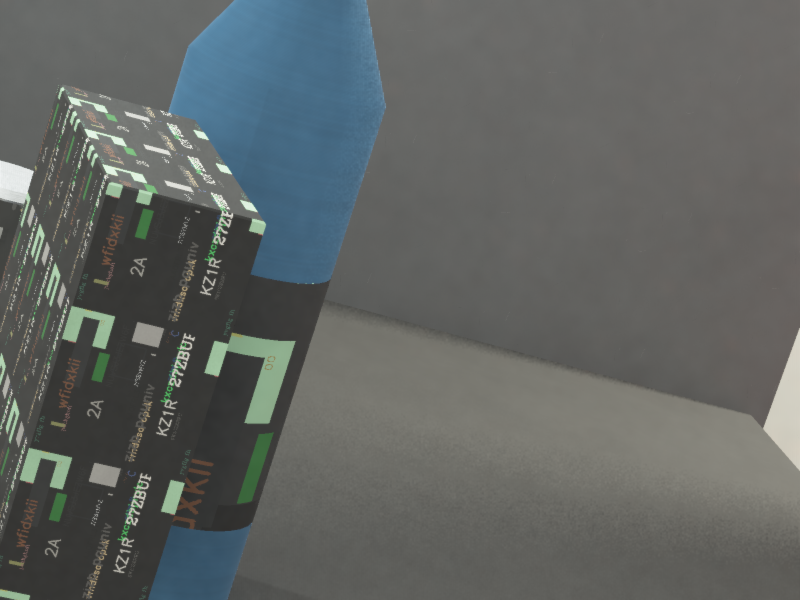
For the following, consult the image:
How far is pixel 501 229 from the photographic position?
1850 millimetres

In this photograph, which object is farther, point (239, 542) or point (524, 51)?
point (524, 51)

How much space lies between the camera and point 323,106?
1.134m

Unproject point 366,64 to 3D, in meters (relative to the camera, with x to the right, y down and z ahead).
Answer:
(-0.014, -0.099, 1.153)

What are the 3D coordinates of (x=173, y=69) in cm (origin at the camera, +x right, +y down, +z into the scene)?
(-14.7, -15.0, 178.7)

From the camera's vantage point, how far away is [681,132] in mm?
1851

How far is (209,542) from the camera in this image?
1.184 metres

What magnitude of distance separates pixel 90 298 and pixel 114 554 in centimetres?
9.8

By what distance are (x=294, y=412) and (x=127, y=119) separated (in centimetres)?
50.0

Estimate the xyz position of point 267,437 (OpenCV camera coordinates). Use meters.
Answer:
(-0.057, 0.059, 1.185)

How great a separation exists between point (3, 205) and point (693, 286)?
27.52 inches

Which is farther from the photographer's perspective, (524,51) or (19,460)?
(524,51)

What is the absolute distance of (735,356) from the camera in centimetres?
190.1

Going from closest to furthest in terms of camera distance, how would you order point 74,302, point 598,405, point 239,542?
point 74,302, point 239,542, point 598,405

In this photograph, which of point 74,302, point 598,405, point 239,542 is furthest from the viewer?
point 598,405

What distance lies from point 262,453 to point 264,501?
201mm

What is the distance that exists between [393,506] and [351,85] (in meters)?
0.361

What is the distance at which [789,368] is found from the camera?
4126mm

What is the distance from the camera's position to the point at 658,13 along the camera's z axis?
5.991ft

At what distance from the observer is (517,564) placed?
55.77 inches

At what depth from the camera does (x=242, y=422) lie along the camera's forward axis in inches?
46.05

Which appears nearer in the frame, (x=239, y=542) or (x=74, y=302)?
(x=74, y=302)

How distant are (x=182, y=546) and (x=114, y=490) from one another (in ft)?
0.615
